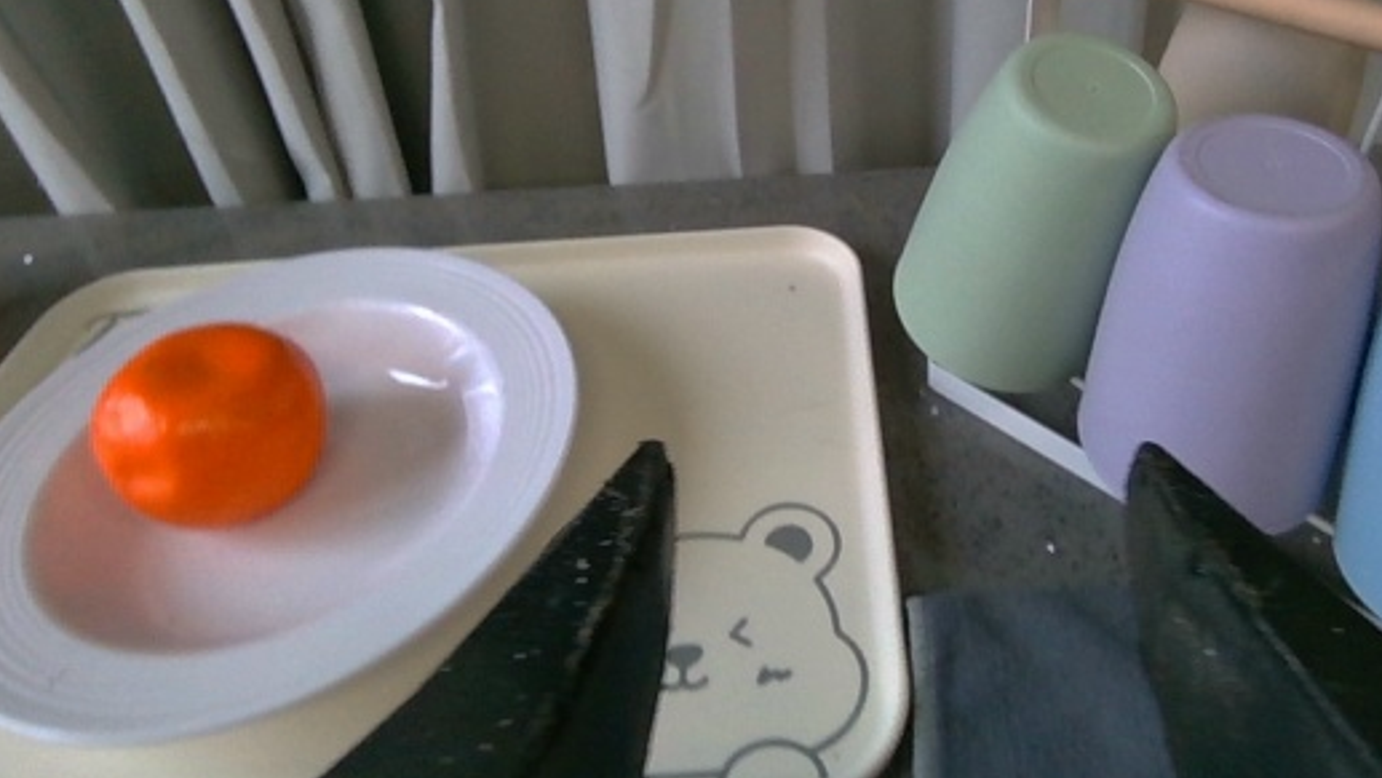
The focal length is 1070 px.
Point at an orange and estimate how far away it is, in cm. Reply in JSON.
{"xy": [209, 421], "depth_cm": 36.4}
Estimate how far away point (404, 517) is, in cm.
38.8
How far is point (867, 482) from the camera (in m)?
0.393
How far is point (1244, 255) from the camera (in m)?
0.259
